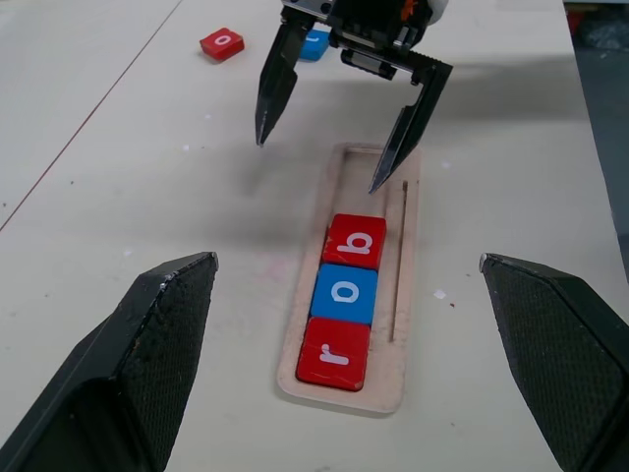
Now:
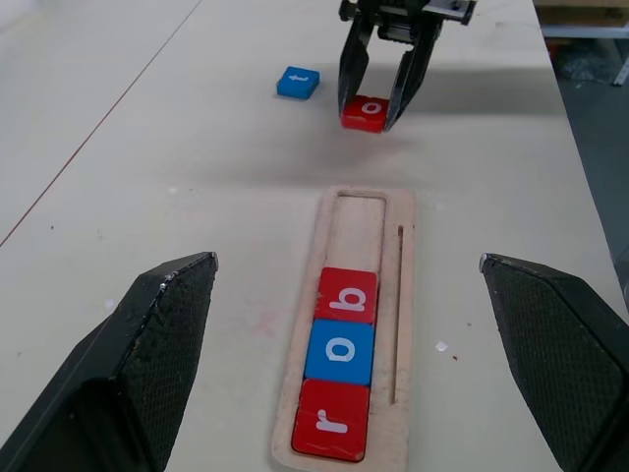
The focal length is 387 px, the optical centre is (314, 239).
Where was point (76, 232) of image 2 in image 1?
[95, 183]
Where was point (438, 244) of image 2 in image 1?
[442, 199]
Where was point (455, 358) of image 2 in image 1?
[452, 305]
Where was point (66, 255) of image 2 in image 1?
[86, 204]
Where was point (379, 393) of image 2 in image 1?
[379, 332]
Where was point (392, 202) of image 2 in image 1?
hidden
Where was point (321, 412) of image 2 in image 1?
[325, 346]
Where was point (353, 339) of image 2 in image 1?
[357, 283]
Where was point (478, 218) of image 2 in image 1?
[482, 175]
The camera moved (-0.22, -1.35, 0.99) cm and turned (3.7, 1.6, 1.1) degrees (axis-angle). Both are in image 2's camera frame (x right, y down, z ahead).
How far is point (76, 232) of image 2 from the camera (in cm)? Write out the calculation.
Match in image 1: (95, 183)
Lens distortion: small
With the camera's turn undone = (95, 183) rotated by (-3.7, -1.6, -1.1) degrees = (81, 212)
Parallax in y = 212 − 232 = -20 px
Pixels from centre = 212 − 239 = -27 px
Depth = (focal length × move down − pixels from centre × move ahead) / parallax = (387 × (-1.35) − (-27) × 0.99) / (-20) = (-522.45 − (-26.73)) / (-20) = -495.72 / (-20) = 24.8 cm
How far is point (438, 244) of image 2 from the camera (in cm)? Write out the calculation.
Match in image 1: (442, 199)
Lens distortion: small
With the camera's turn undone = (442, 199) rotated by (-3.7, -1.6, -1.1) degrees = (429, 222)
Parallax in y = 222 − 244 = -22 px
Pixels from centre = 222 − 239 = -17 px
Depth = (focal length × move down − pixels from centre × move ahead) / parallax = (387 × (-1.35) − (-17) × 0.99) / (-22) = (-522.45 − (-16.83)) / (-22) = -505.62 / (-22) = 23.0 cm
